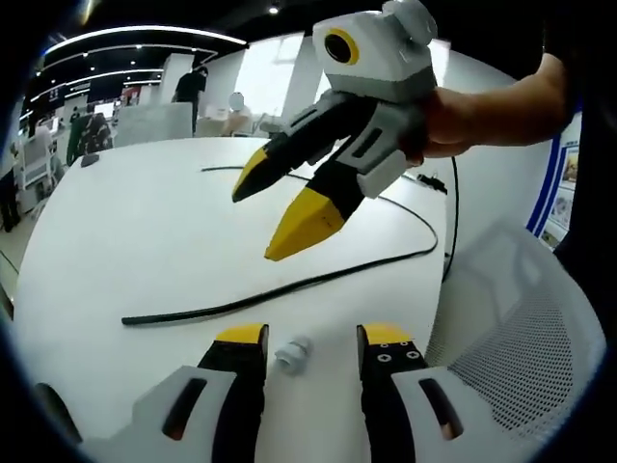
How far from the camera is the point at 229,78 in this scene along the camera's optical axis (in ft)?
12.33

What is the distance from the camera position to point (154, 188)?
320 mm

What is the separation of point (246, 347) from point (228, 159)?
64.5 centimetres

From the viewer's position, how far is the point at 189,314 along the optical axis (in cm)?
14.6

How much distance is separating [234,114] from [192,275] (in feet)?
10.93

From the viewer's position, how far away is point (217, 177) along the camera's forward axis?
436 mm

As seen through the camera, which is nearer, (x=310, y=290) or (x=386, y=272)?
(x=310, y=290)

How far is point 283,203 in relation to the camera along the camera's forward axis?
1.314 ft

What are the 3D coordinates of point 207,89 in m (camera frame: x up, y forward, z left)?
(4.223, 4.267, 3.037)

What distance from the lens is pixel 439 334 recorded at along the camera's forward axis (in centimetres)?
21.1

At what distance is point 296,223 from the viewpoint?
12.0 centimetres

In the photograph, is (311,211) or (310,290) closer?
(311,211)

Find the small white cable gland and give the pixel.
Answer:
(291, 352)

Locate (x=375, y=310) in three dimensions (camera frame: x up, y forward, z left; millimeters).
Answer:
(-86, 214, -72)

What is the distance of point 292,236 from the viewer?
12.2cm

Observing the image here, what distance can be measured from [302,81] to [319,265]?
12.390 feet

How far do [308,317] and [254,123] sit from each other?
142.18 inches

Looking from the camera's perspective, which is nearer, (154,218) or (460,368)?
(460,368)
